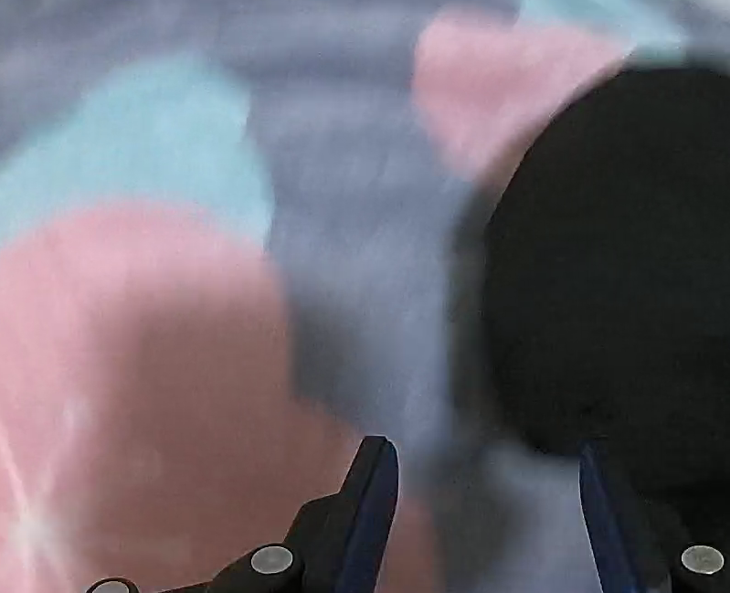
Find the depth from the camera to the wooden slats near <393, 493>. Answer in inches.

No wooden slats in this image.

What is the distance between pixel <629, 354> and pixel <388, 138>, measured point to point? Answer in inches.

5.3 inches.

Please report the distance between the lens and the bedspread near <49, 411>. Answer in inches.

6.5 inches.

